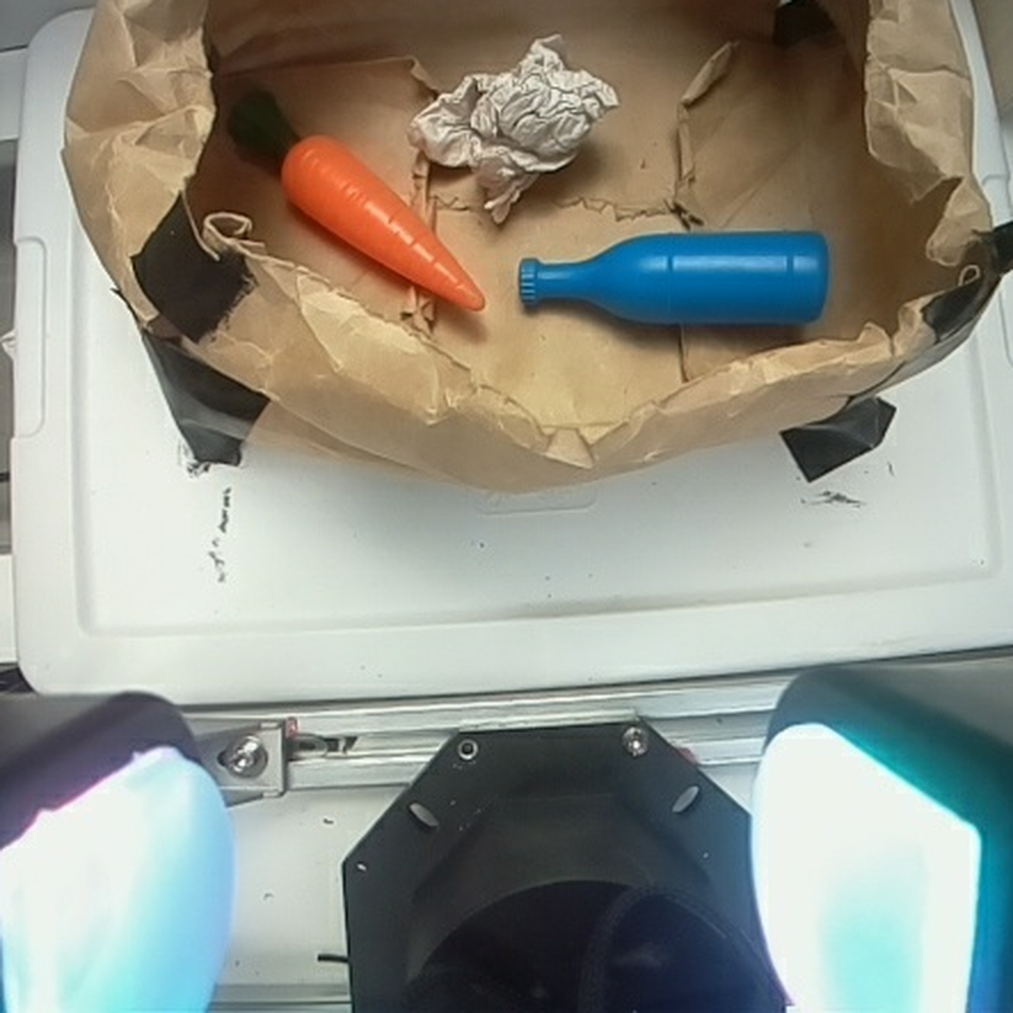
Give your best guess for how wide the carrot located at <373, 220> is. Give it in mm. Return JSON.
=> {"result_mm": 26}
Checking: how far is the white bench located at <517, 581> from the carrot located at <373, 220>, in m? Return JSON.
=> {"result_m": 0.144}
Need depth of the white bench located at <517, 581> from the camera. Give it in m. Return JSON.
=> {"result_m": 0.286}
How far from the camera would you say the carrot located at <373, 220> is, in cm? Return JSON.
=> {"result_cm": 27.3}
